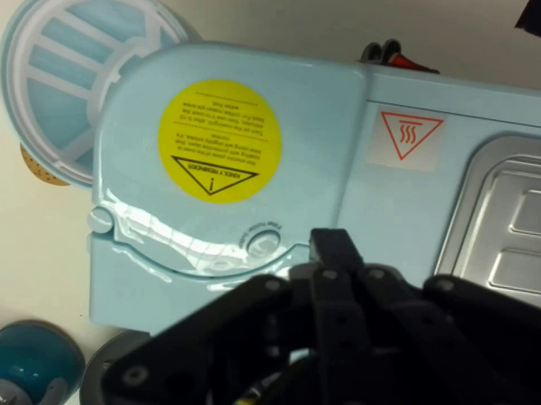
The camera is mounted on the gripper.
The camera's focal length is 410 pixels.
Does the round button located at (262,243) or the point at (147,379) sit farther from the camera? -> It would be the round button located at (262,243).
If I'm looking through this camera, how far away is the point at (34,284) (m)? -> About 0.496 m from the camera.
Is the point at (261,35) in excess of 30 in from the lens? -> nope
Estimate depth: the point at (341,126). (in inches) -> Approximately 8.2 in.
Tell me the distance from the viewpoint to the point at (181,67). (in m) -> It's roughly 0.203 m from the lens.
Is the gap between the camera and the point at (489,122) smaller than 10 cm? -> nope
